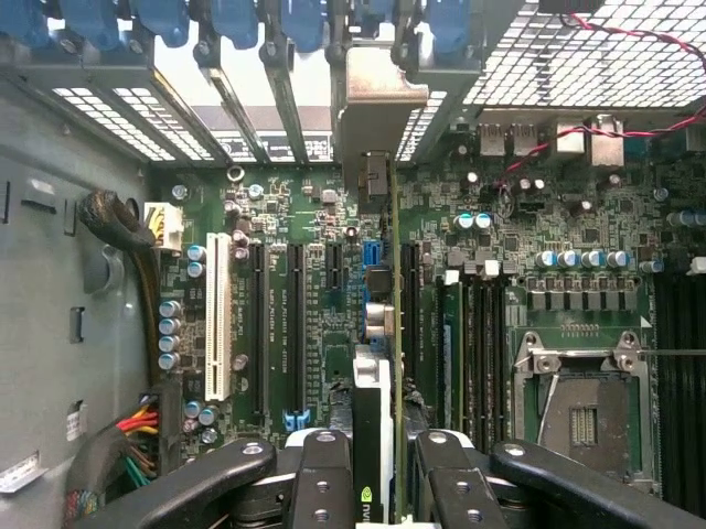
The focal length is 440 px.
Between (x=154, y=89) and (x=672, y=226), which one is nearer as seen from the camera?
(x=154, y=89)

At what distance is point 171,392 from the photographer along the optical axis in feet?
0.720

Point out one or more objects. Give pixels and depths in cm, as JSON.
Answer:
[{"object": "motherboard", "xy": [320, 187], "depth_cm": 23.9}, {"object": "gpu", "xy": [373, 430], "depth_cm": 12.1}, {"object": "CPU socket", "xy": [580, 413], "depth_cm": 23.6}, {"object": "computer case", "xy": [67, 222], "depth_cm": 16.9}]

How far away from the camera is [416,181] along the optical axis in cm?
24.2

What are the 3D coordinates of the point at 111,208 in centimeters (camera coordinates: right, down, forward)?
(-9.8, -2.5, 17.6)

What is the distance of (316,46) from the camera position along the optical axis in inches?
5.10

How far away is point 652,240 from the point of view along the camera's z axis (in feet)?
0.801

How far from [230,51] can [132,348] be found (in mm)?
157

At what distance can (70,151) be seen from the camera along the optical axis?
16.9cm

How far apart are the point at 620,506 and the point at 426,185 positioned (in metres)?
0.187

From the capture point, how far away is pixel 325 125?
244 mm

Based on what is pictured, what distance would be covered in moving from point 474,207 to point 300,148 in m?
0.101

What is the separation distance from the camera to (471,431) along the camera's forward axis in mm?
232

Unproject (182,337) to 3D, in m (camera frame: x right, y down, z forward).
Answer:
(-0.091, 0.037, 0.233)

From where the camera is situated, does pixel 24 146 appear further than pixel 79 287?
No

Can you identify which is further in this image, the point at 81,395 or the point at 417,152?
the point at 417,152

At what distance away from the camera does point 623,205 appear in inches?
9.61

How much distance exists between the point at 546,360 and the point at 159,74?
0.222 meters
